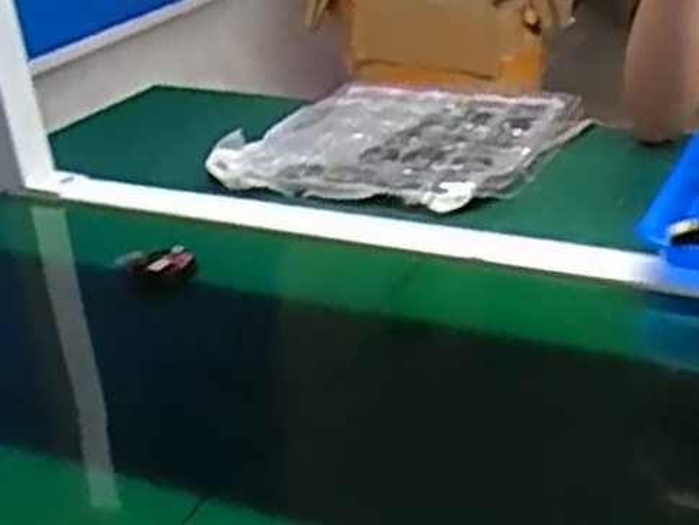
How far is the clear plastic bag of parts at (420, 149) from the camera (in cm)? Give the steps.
Endpoints: (220, 140), (552, 156)
Actual size ~ 32.3 cm
Size in the image = sqrt((552 - 220)**2 + (156 - 140)**2) = 332 px
Focal length ~ 990 px
Distance = focal length * actual size / size in the image = 990 * 32.3 / 332 = 96.3 cm
